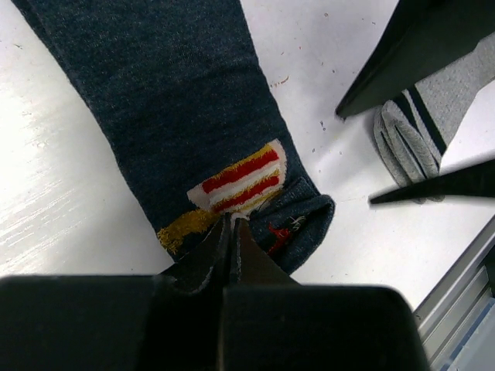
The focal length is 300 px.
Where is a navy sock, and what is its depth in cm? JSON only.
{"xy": [174, 108], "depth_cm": 12.7}
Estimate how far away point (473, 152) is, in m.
0.264
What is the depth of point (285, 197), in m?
0.149
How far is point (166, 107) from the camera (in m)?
0.126
